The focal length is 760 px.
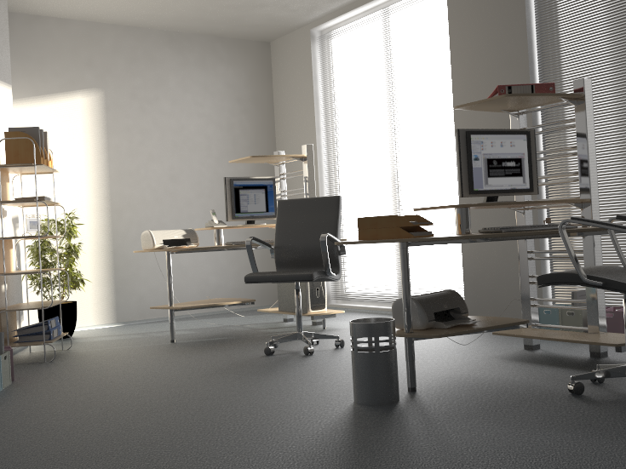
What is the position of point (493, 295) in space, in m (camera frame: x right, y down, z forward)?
(1.42, 0.48, 5.95)

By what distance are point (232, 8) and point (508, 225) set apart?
3.41 metres

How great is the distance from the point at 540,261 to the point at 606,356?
142 cm

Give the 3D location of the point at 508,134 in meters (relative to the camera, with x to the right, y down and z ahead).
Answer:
(1.10, -0.56, 4.22)

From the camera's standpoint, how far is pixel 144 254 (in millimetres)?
7616

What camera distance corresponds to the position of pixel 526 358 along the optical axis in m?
4.31

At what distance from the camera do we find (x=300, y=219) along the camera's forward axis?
540 centimetres

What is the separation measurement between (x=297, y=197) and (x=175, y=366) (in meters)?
3.74

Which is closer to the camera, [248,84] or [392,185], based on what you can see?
[392,185]

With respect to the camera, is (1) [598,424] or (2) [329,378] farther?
(2) [329,378]

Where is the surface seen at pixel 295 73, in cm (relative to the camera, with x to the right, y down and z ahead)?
(-19, -174, 815)

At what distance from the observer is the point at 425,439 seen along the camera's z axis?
9.08ft

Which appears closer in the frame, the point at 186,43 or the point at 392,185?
the point at 392,185

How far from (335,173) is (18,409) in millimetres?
4634

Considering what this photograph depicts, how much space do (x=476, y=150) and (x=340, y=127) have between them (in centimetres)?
380

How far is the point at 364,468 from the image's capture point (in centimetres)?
247

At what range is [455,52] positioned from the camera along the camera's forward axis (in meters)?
6.17

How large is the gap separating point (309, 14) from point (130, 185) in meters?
2.48

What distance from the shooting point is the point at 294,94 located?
8.18 meters

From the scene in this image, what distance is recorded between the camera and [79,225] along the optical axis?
7261mm

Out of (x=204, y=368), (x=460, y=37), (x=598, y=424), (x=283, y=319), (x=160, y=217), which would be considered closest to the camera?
(x=598, y=424)

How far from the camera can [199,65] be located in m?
8.03

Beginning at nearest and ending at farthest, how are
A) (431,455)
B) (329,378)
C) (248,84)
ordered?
(431,455)
(329,378)
(248,84)
